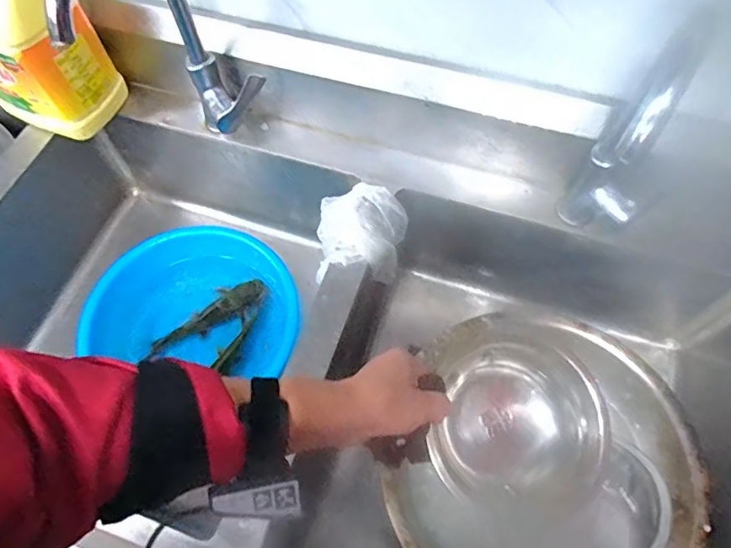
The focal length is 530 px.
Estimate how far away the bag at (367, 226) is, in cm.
77.5
